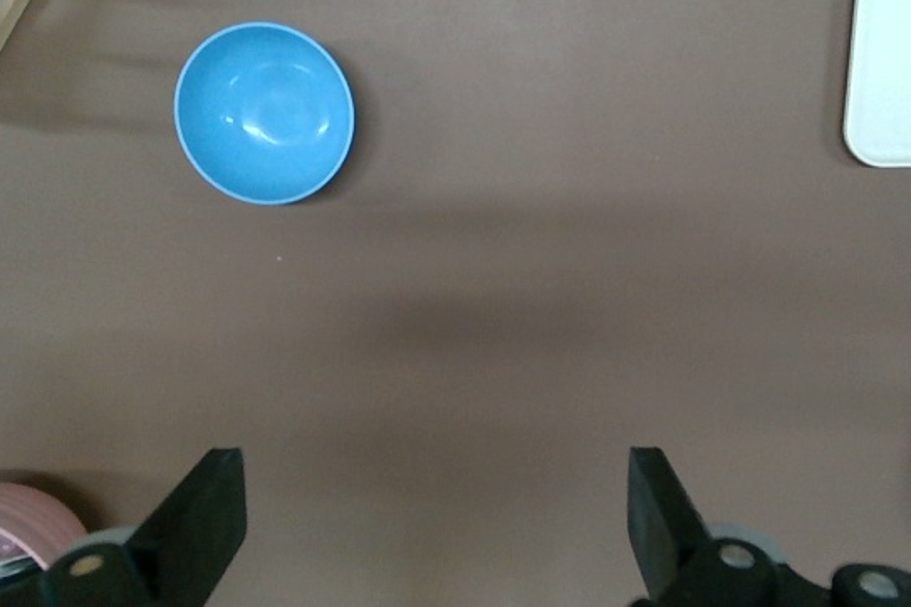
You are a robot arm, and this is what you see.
Compute the distance between the fingertips and the blue bowl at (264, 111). (Unit: metres) Return JSON.

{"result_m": 0.423}

